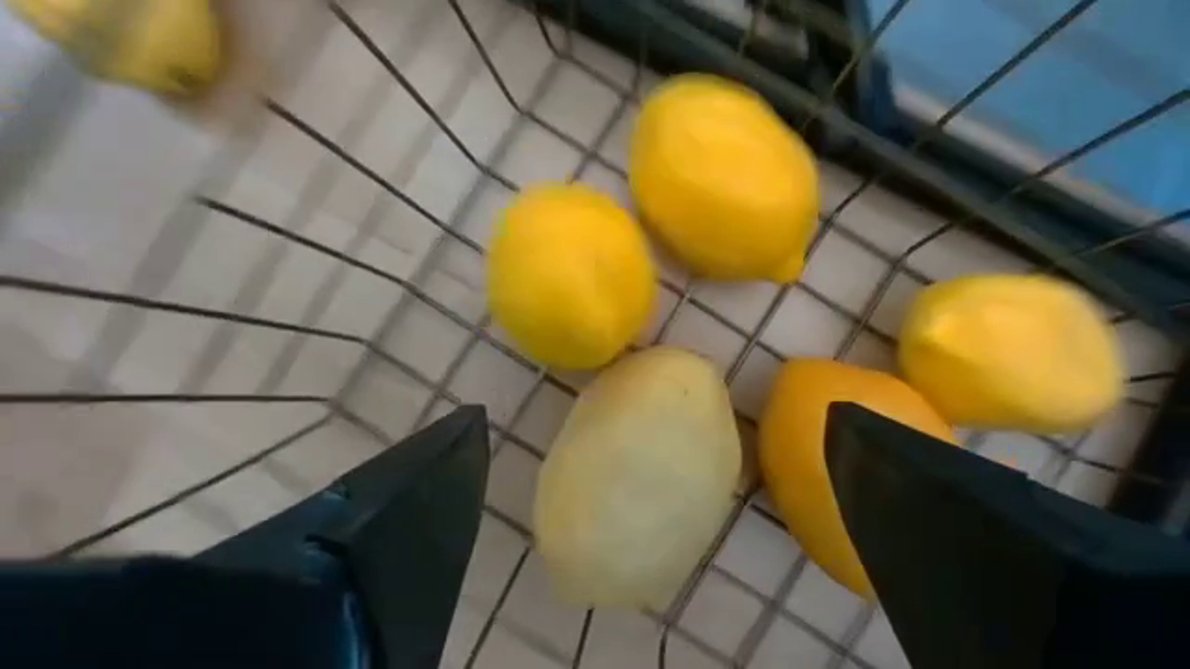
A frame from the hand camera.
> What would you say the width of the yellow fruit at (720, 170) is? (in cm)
5.5cm
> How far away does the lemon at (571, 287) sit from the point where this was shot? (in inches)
6.1in
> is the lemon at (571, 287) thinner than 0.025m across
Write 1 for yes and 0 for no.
0
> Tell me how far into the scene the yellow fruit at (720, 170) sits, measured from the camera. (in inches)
6.7in
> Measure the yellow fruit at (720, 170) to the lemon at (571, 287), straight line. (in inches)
2.2in
